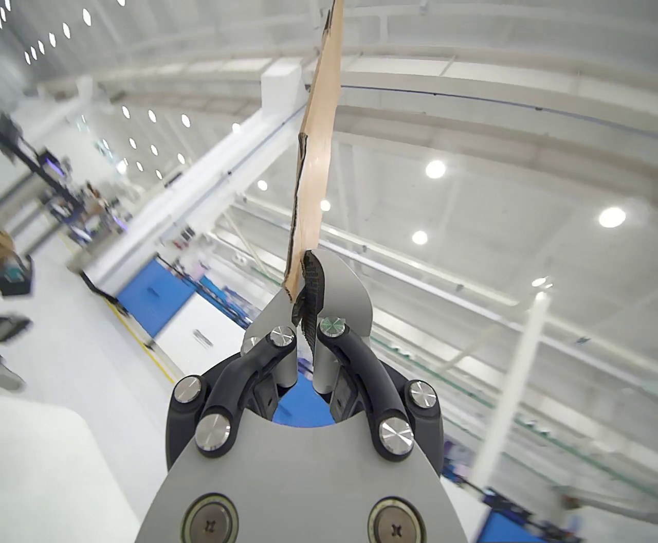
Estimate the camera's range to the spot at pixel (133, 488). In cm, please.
133.3 cm
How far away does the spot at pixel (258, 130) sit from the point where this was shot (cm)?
332.7 cm
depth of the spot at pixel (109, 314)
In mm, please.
3287 mm
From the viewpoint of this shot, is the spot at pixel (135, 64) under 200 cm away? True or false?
false
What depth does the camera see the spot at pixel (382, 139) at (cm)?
286.3 cm
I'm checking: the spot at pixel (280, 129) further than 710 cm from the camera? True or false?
false
